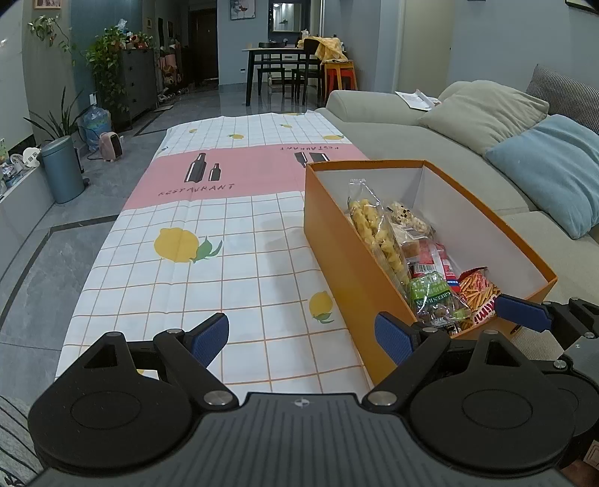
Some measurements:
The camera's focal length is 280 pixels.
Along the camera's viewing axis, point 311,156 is 0.65 m out.
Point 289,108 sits 2.78 m from the camera.
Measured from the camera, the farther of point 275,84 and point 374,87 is point 275,84.
